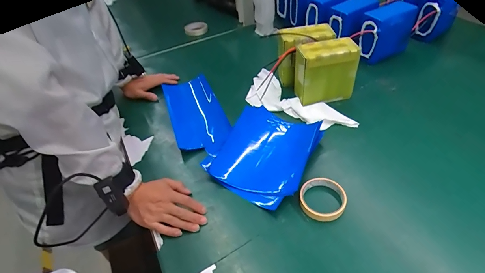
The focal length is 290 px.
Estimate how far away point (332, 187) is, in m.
0.555
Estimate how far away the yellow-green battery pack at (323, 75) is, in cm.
76.2
